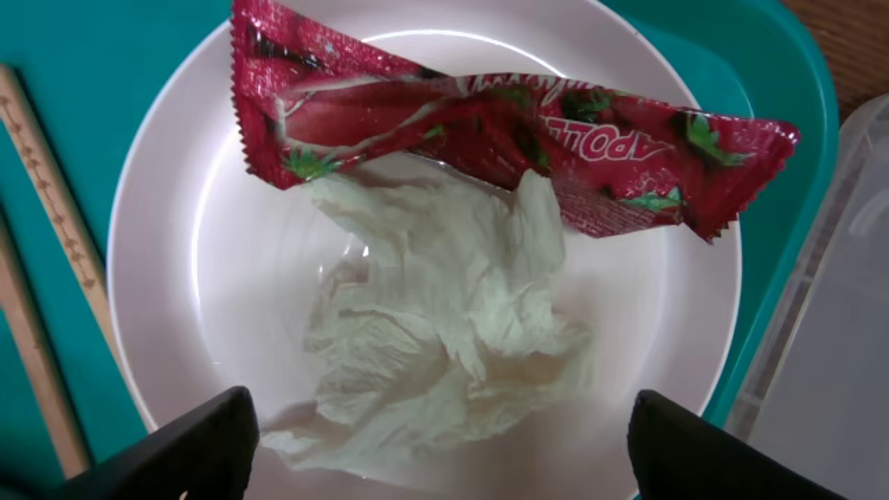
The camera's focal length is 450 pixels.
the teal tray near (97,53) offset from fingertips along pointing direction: 8.4 centimeters
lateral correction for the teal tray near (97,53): left
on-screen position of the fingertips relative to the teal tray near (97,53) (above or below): below
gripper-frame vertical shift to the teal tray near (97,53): up by 6.8 centimeters
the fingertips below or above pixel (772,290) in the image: below
